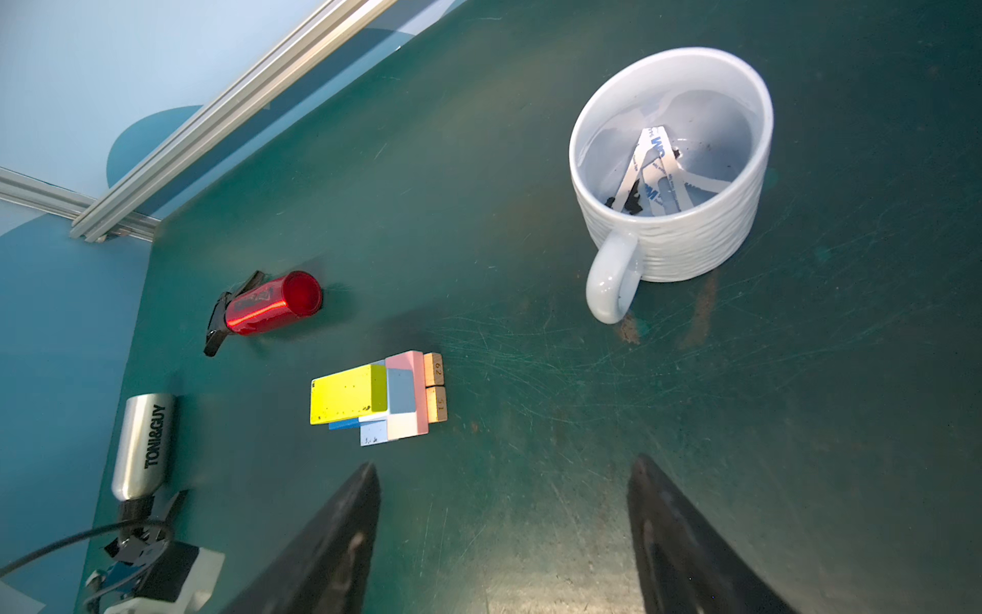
After rotating the image 180 degrees, is the yellow-green block near x=349, y=393 on the left or right of the white mug?
Answer: Right
Someone behind the camera has a finger on the white mug. Should I tell them to slide it right or left to reach the yellow-green block near x=349, y=393?
Answer: Left
